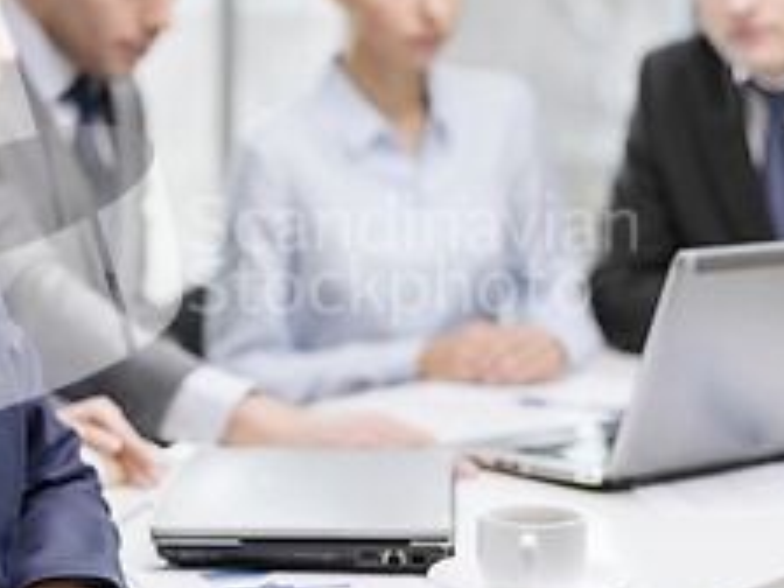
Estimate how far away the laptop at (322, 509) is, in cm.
183.3
